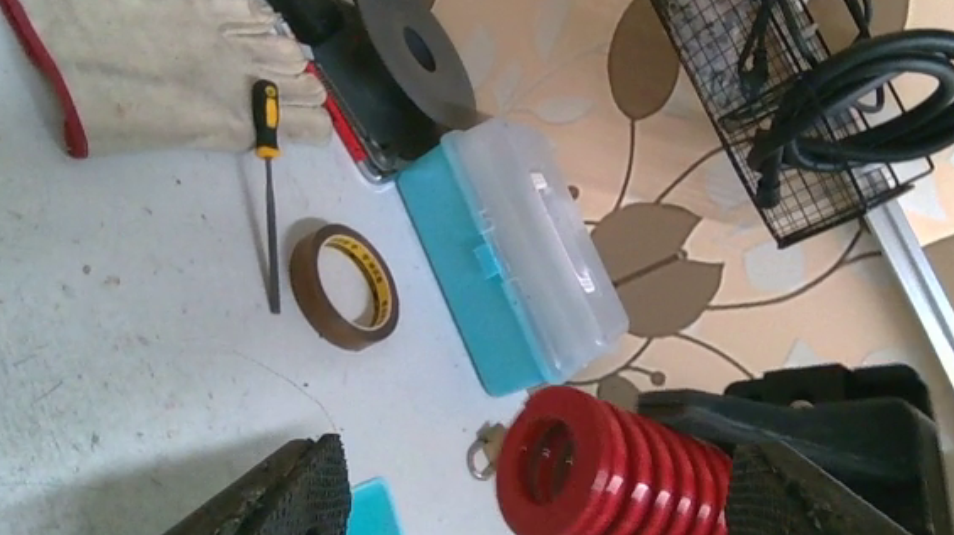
- Is the spring inside 0.07 meters of the manipulator's finger tips? (Y/N)
- Y
